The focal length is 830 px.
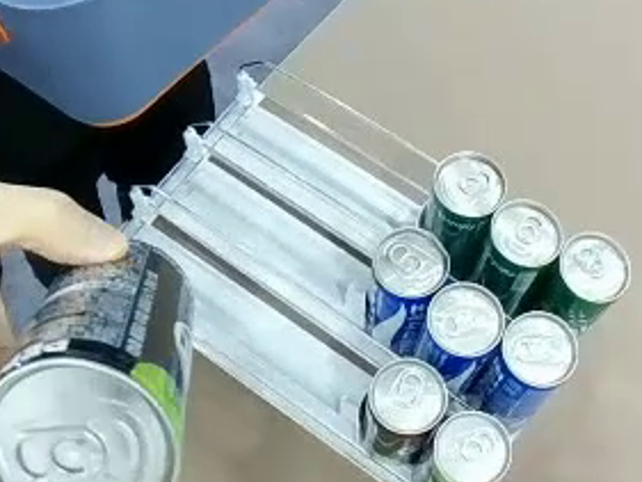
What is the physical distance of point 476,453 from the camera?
512 mm

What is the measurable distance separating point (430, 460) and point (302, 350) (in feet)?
0.510

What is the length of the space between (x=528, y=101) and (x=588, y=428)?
0.314m

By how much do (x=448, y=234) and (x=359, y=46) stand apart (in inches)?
11.13

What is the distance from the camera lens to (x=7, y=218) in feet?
0.837

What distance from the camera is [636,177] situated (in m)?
0.740

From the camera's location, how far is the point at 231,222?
2.341ft

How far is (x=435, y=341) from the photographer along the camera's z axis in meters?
0.529

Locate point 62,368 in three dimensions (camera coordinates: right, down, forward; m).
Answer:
(-0.060, 0.029, 0.184)

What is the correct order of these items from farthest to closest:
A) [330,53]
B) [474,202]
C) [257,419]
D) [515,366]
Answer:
[330,53] > [257,419] > [474,202] > [515,366]

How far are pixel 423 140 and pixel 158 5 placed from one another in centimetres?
40.2

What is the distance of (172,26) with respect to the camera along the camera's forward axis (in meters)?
0.409

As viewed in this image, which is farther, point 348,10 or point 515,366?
point 348,10

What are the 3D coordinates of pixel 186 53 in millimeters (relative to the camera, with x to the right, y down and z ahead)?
(-71, -102, 431)

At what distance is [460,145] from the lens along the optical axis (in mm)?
751

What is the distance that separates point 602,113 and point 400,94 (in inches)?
7.79

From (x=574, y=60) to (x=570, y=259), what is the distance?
32.5cm

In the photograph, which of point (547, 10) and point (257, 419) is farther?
point (547, 10)

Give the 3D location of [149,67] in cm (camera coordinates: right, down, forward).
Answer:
(-8.7, -9.1, 41.3)

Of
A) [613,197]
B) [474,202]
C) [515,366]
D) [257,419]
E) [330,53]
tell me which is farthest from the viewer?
[330,53]

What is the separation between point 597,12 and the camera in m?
0.823

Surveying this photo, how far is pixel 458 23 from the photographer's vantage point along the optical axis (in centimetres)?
81.1
